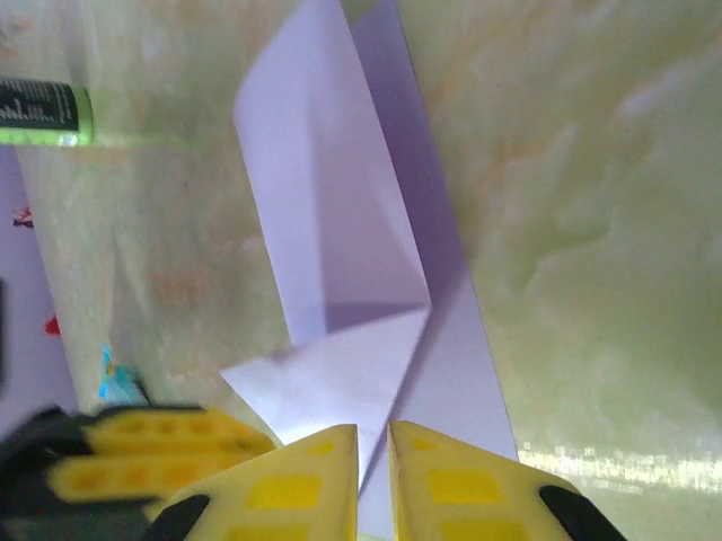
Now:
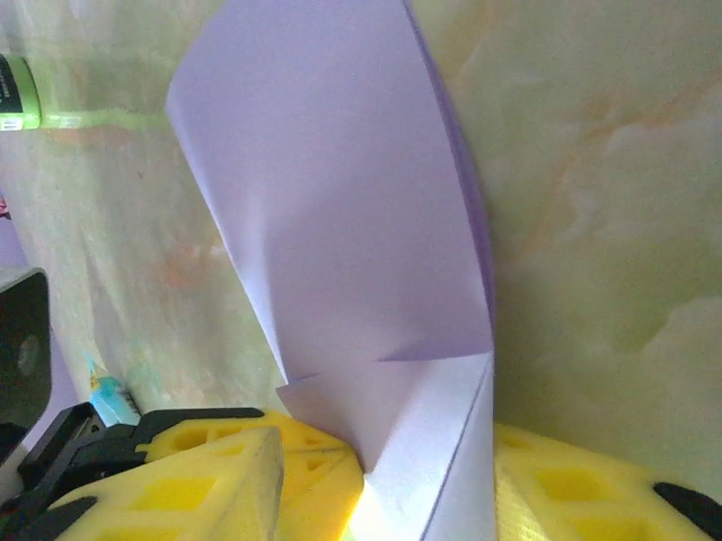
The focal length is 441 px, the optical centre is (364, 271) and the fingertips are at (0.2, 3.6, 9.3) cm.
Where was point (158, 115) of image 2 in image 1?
[210, 140]
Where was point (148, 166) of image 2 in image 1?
[193, 178]
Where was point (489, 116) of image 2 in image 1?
[447, 147]
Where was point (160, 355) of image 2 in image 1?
[179, 340]
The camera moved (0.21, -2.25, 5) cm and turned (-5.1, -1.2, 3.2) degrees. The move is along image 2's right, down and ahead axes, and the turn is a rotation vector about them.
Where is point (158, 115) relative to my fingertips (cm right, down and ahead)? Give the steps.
Same point in image 1: (210, 140)
Lens distortion: small
Without the rotation = (210, 140) rotated by (5.1, 1.2, -3.2) degrees = (207, 106)
Disparity in x = 207 - 158 = 49 px
Pixels from centre = 207 - 364 = -157 px
Depth = (focal length * move right - pixels from centre * move ahead) / disparity = (441 * 0.21 - (-157) * 5) / 49 = (92.61 - (-785)) / 49 = 877.61 / 49 = 17.9 cm
Right of the camera = (x - centre x) * depth / focal length = (158 - 364) * 17.9 / 441 = -8.4 cm
Down from the camera = (y - centre y) * depth / focal length = (115 - 271) * 17.9 / 441 = -6.3 cm
Offset = (right, down, depth) - fingertips = (-8.4, -6.3, 17.9) - (0.2, 3.6, 9.3) = (-8.6, -9.9, 8.6) cm
Between the fingers? no
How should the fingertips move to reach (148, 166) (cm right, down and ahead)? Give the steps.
Same point in image 1: (193, 178)
Lens distortion: small
Without the rotation = (193, 178) rotated by (5.1, 1.2, -3.2) degrees = (194, 147)
Disparity in x = 194 - 148 = 46 px
Pixels from centre = 194 - 364 = -170 px
Depth = (focal length * move right - pixels from centre * move ahead) / disparity = (441 * 0.21 - (-170) * 5) / 46 = (92.61 - (-850)) / 46 = 942.61 / 46 = 20.5 cm
Right of the camera = (x - centre x) * depth / focal length = (148 - 364) * 20.5 / 441 = -10.0 cm
Down from the camera = (y - centre y) * depth / focal length = (166 - 271) * 20.5 / 441 = -4.9 cm
Offset = (right, down, depth) - fingertips = (-10.0, -4.9, 20.5) - (0.2, 3.6, 9.3) = (-10.2, -8.5, 11.2) cm
Between the fingers? no
